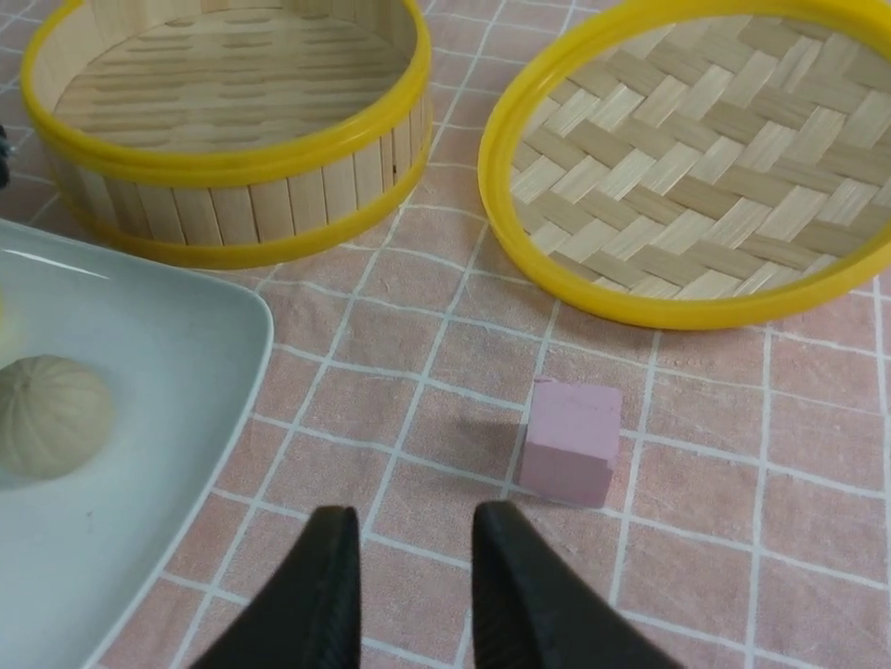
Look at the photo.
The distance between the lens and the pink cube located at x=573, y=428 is 32.2 centimetres.
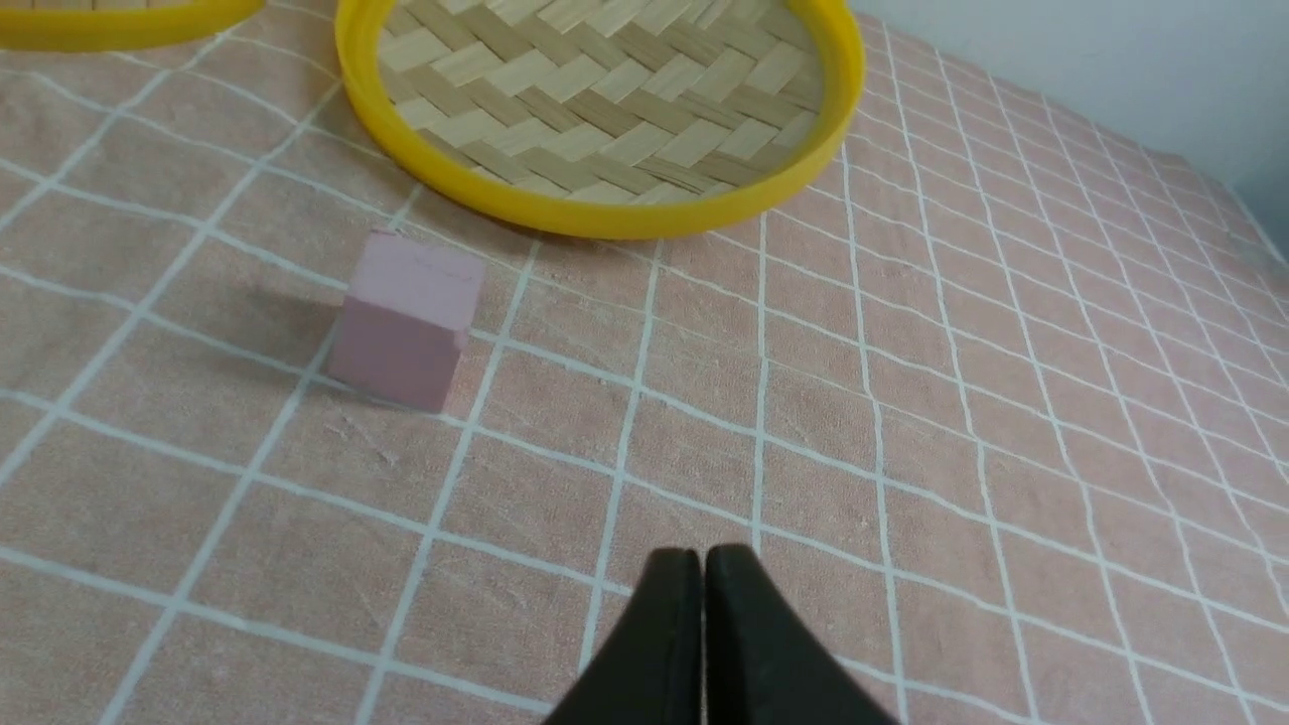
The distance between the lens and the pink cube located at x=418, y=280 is 26.0 centimetres.
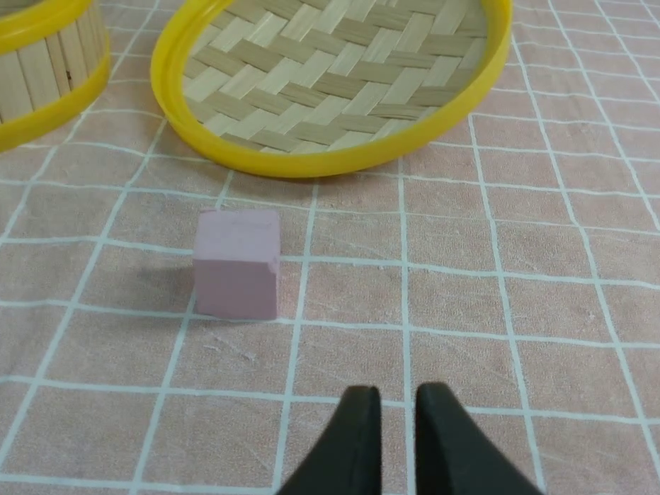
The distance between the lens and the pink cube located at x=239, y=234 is 27.1 centimetres.
